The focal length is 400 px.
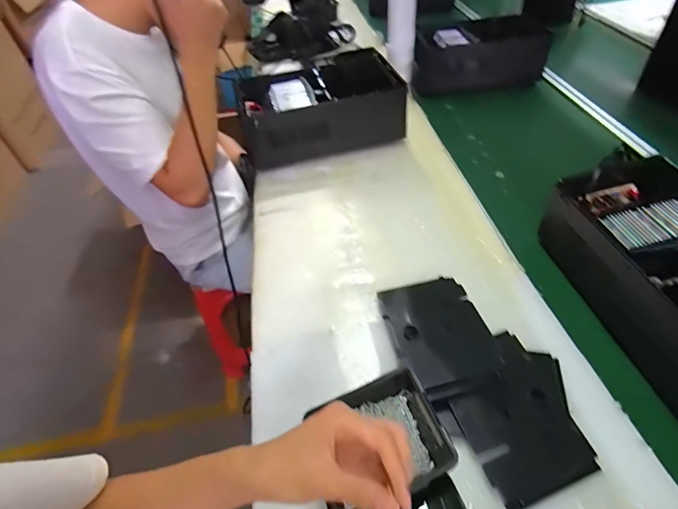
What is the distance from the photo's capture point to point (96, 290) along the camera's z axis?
1.899 meters

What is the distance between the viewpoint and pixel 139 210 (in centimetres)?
96.6

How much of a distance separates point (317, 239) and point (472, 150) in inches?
18.44

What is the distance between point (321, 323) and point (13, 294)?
1854 mm

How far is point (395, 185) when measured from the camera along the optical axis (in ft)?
2.757

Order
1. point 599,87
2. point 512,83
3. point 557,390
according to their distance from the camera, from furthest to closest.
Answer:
point 599,87 → point 512,83 → point 557,390

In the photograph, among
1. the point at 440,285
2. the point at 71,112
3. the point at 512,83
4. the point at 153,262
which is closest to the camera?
the point at 440,285

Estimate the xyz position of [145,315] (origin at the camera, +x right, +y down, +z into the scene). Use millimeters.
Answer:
(-892, 284, 1919)

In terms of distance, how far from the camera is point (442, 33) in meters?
1.152

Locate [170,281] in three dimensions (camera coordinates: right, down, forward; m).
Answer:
(-0.776, 0.127, 1.911)

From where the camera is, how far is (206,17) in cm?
67.3

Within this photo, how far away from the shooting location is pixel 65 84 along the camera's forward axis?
0.703 m

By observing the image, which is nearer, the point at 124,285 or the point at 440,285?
the point at 440,285

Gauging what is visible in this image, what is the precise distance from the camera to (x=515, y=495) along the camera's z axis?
420 mm

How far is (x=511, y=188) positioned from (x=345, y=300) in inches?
18.39

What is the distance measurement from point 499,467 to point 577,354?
0.667 feet

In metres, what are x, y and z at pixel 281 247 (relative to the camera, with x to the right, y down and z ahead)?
(-0.104, -0.013, 0.745)

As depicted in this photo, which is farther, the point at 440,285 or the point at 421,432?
the point at 440,285

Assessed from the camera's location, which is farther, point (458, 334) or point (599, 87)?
point (599, 87)

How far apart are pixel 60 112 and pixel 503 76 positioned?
1.045 m

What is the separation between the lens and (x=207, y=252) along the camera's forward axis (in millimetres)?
1027

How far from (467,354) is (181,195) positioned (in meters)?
0.624

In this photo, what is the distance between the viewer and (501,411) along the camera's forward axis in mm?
467
